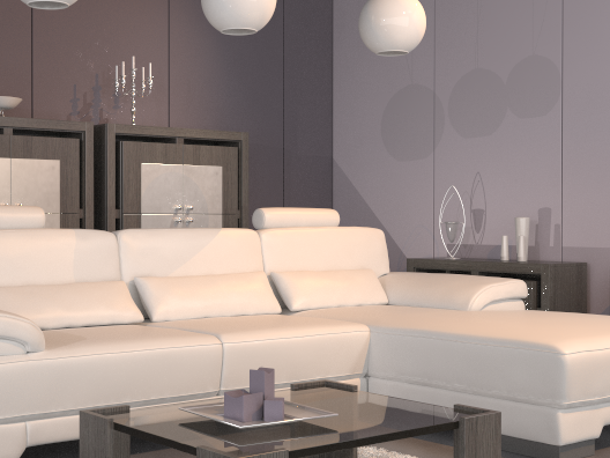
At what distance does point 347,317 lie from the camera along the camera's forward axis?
4231 millimetres

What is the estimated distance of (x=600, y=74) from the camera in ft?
19.9

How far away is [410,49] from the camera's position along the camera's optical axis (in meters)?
4.69

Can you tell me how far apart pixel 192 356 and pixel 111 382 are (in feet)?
1.06

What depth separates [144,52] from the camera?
262 inches

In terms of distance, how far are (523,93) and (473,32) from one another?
1.92 feet

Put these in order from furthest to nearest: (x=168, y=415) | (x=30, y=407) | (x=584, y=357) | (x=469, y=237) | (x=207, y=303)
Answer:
(x=469, y=237) > (x=207, y=303) > (x=584, y=357) > (x=30, y=407) > (x=168, y=415)

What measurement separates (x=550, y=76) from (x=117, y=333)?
3737 mm

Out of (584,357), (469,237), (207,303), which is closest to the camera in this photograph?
(584,357)

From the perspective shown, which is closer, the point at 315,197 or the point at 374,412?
the point at 374,412

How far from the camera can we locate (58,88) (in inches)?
245

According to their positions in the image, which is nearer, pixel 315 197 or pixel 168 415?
pixel 168 415

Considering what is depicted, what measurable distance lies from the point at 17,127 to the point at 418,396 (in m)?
2.95

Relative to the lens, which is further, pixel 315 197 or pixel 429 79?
pixel 315 197

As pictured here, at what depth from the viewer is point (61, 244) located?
391 cm

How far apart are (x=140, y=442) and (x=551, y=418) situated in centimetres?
142

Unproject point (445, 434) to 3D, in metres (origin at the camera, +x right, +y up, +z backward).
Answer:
(0.52, -0.77, -3.87)

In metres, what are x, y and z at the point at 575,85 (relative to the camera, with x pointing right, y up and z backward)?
(1.59, 0.85, -6.18)

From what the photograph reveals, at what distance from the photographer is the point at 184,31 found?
22.5 ft

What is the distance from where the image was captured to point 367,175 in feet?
24.5

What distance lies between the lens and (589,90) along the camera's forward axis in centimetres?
611

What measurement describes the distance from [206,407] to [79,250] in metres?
1.39

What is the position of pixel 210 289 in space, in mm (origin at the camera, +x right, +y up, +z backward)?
(-389, -250, -4202)
